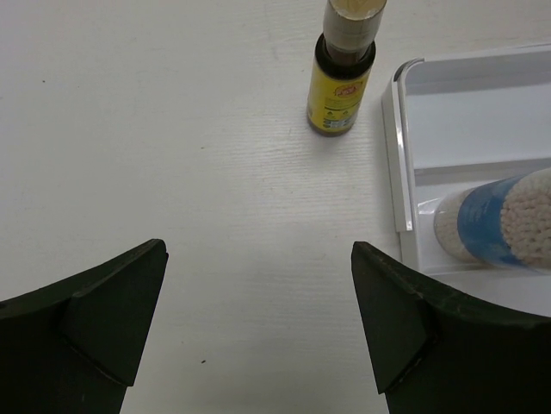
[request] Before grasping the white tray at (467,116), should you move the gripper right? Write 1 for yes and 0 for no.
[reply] 1
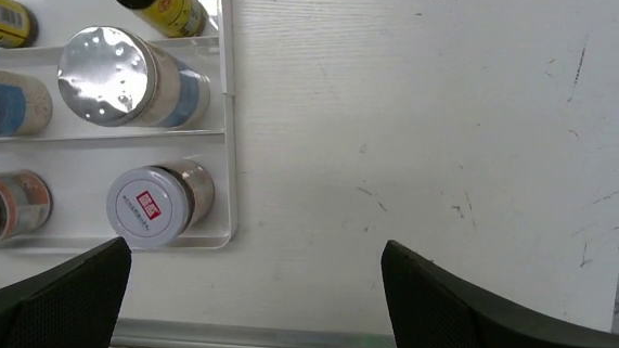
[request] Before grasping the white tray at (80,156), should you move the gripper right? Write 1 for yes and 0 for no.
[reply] 0
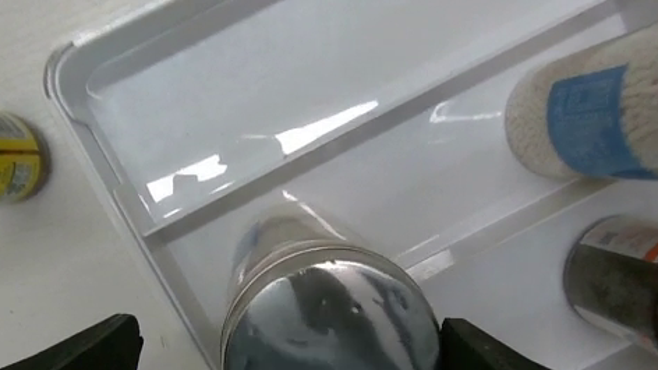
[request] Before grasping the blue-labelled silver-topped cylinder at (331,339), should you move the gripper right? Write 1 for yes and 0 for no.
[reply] 1
